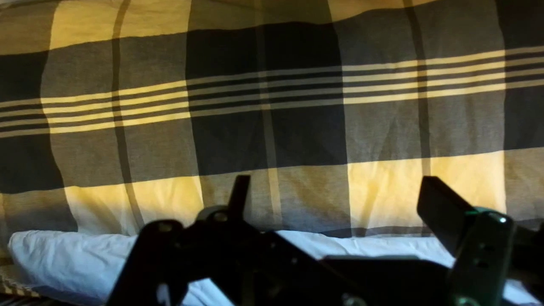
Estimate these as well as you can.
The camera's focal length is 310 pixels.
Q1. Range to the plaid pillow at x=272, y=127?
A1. About 0.316 meters.

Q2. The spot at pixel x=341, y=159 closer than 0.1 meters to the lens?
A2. No.

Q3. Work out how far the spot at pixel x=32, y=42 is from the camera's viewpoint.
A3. About 0.348 meters.

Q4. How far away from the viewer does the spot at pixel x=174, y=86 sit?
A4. About 0.319 meters.

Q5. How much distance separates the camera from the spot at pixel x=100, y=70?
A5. About 0.331 meters.

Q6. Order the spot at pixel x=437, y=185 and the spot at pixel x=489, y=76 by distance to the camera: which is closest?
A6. The spot at pixel x=437, y=185.

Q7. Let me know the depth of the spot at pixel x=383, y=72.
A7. About 0.307 meters.

